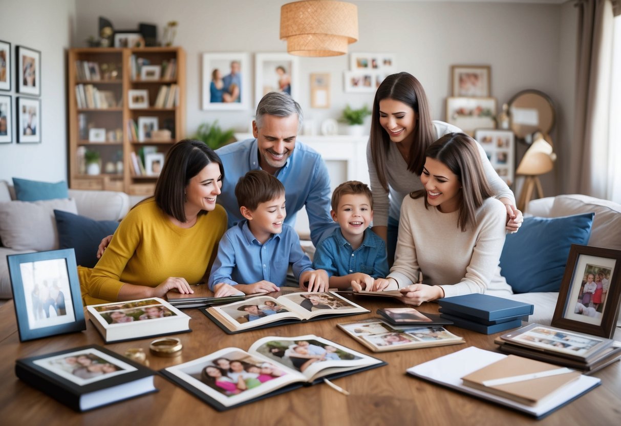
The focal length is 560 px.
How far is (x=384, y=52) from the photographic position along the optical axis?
20.3 feet

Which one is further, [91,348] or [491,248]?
[491,248]

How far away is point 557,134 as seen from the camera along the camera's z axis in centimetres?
616

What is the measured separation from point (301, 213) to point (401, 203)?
3697mm

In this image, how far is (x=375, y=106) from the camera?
2291 mm

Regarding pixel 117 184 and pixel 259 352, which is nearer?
pixel 259 352

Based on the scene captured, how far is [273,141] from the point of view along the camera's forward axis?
2.29m

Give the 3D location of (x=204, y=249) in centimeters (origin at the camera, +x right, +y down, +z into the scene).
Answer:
(-41, 14, 218)

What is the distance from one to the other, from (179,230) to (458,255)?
1034 mm

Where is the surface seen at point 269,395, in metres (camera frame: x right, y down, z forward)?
(-0.08, 0.35, 1.06)

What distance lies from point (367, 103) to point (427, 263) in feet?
14.6

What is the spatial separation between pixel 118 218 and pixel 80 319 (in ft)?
9.92

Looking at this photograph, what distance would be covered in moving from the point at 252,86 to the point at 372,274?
4.43m

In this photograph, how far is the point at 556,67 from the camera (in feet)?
20.5

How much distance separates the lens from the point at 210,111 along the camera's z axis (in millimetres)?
6246

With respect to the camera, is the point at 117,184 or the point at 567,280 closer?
the point at 567,280

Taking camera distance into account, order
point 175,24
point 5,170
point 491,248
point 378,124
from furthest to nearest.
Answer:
1. point 175,24
2. point 5,170
3. point 378,124
4. point 491,248

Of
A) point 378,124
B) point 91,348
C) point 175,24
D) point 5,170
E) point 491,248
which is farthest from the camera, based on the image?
point 175,24

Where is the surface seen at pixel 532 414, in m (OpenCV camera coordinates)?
(0.40, 0.36, 1.00)

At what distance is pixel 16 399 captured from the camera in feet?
3.45

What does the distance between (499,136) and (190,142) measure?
4781 millimetres

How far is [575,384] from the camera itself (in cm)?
113

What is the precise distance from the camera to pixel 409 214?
209cm
